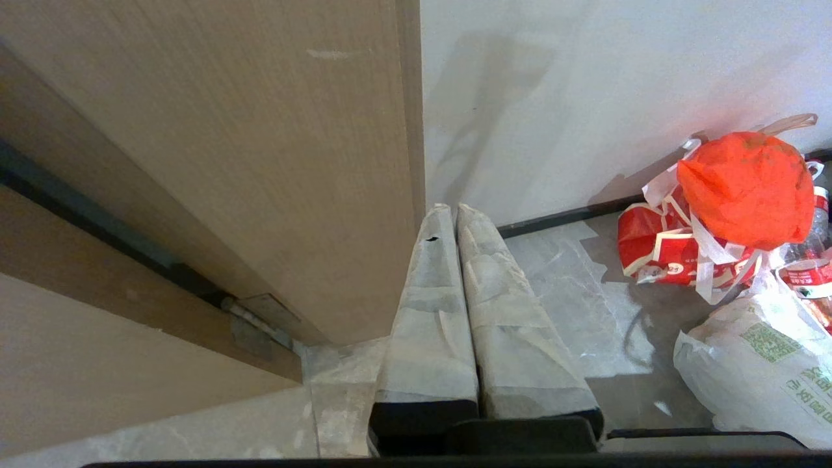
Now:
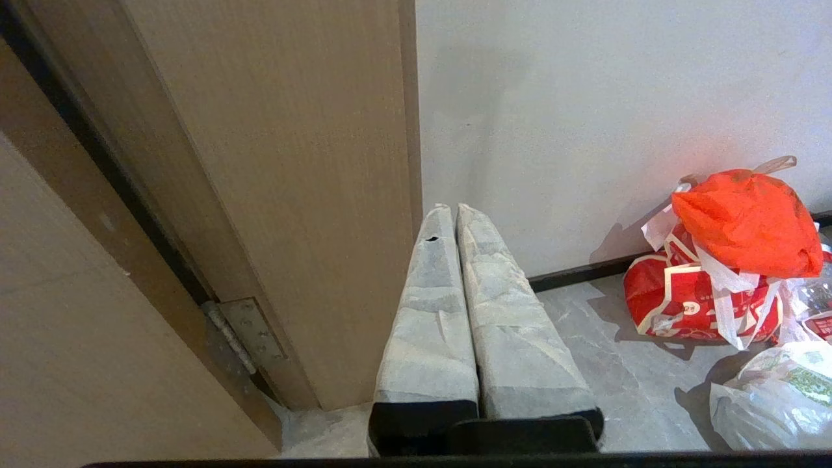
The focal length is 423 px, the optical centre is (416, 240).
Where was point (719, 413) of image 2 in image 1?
[681, 355]
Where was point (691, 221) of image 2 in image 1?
[691, 193]
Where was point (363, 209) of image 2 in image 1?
[368, 239]
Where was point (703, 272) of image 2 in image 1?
[693, 239]
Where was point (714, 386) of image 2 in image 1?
[681, 334]
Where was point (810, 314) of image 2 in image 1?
[785, 263]
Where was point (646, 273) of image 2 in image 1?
[640, 220]
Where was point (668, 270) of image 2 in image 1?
[660, 234]
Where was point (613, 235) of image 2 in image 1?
[614, 183]
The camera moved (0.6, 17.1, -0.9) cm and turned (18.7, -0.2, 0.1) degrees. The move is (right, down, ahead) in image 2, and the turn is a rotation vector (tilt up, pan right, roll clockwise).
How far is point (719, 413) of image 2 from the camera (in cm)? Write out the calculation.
Same point in image 1: (681, 355)
Lens distortion: small
With the camera's turn undone = (681, 355) rotated by (-18.7, 0.2, -0.1) degrees = (727, 524)
Disparity in y = 524 - 413 = 111 px
Pixels from centre = 524 - 240 = 284 px
Depth = (focal length * move down - pixels from centre * move ahead) / disparity = (423 * 17.1 - 284 * (-0.9)) / 111 = (7233.3 - (-255.6)) / 111 = 7488.9 / 111 = 67.5 cm
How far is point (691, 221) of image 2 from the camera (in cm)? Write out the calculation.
Same point in image 1: (691, 193)
Lens distortion: small
With the camera's turn undone = (691, 193) rotated by (-18.7, 0.2, -0.1) degrees = (698, 332)
Disparity in y = 332 - 221 = 111 px
Pixels from centre = 332 - 240 = 92 px
Depth = (focal length * move down - pixels from centre * move ahead) / disparity = (423 * 17.1 - 92 * (-0.9)) / 111 = (7233.3 - (-82.8)) / 111 = 7316.1 / 111 = 65.9 cm
